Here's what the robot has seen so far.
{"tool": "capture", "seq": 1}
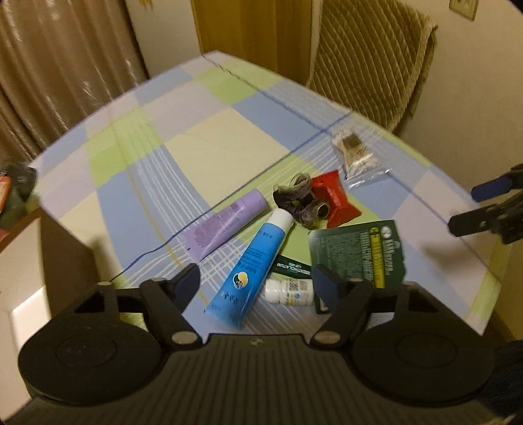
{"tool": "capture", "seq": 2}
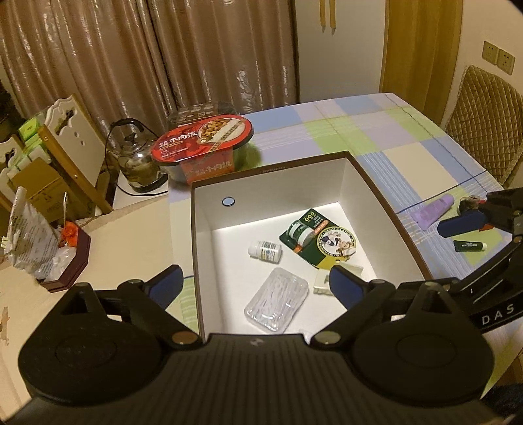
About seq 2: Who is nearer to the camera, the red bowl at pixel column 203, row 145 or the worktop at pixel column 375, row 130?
The red bowl.
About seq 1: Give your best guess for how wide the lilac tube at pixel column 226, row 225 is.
Around 33 mm.
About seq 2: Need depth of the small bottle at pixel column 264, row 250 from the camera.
Around 358 mm.
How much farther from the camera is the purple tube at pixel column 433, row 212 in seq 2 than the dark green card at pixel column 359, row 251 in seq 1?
140 mm.
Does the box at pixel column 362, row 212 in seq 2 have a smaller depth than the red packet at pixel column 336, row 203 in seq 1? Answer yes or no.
No.
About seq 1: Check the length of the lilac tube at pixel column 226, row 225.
Around 109 mm.
